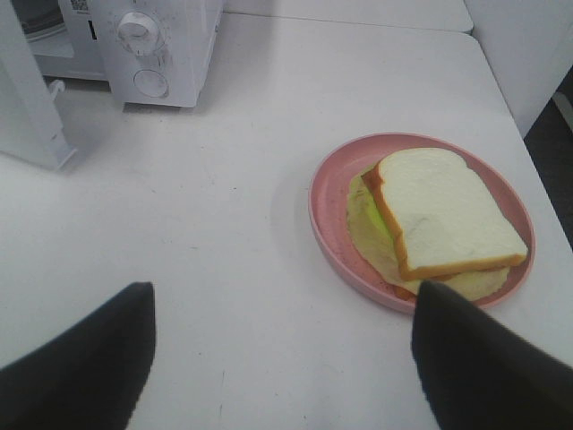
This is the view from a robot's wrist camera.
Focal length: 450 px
In the eye-in-hand camera, how far vertically is the microwave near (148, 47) from the gripper's approach line? Measure in centimeters. Use a full sentence. The up/down move of the end effector in its own frame that lines it up with the microwave is 5.3 centimetres up.
Would you say the sandwich is left or right of the gripper? Use a full sentence. To grasp the sandwich, the jaws have to slide right.
For alignment with the microwave, is a left correction of the hand required? yes
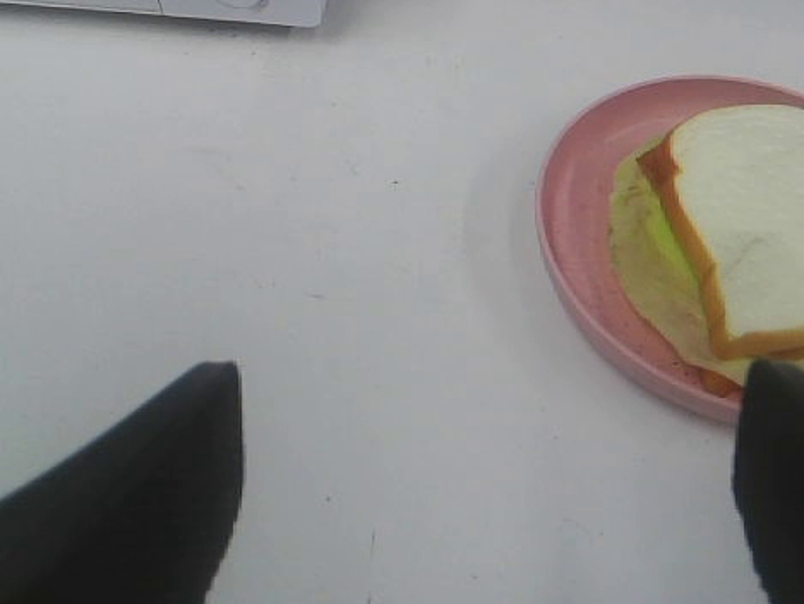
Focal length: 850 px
Would you say the pink plate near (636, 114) is left or right of the gripper? Use a full sentence. To grasp the pink plate, the jaws have to slide right.
For alignment with the sandwich, is a left correction of the hand required? no
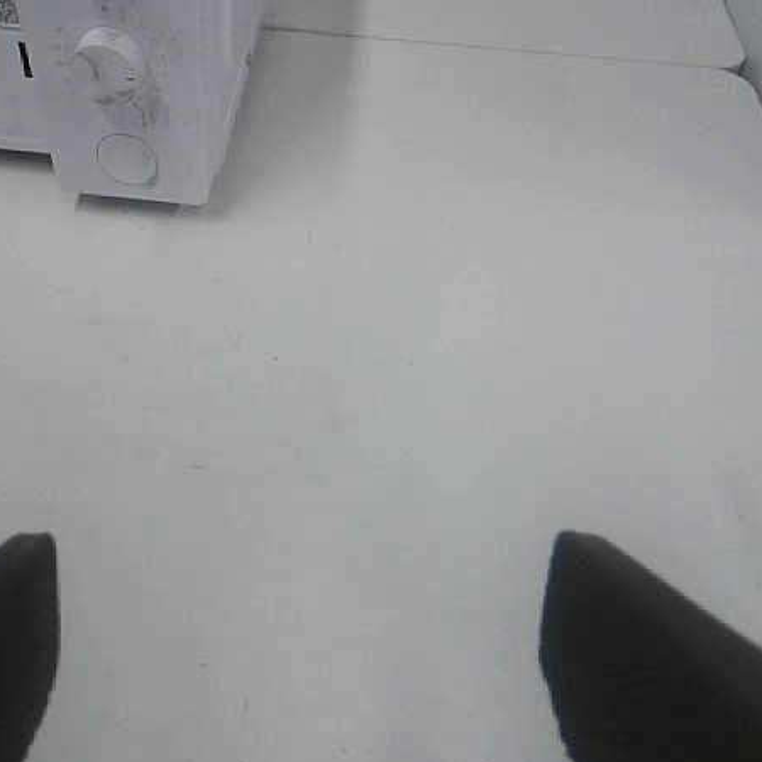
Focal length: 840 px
Would you say the microwave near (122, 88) is left or right of the gripper? Use a full sentence. To grasp the microwave, the jaws have to slide left.
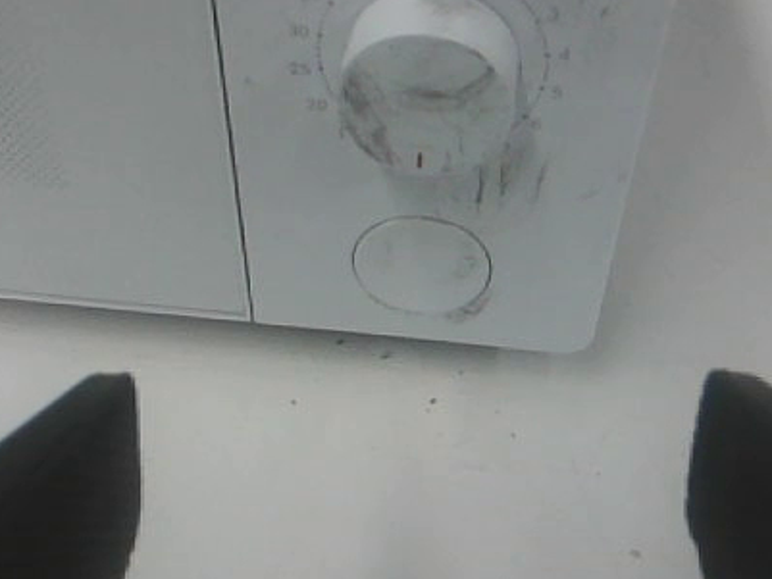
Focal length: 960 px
Would you say the microwave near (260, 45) is left or right of the gripper? Use a full sentence. To grasp the microwave, the jaws have to slide left.
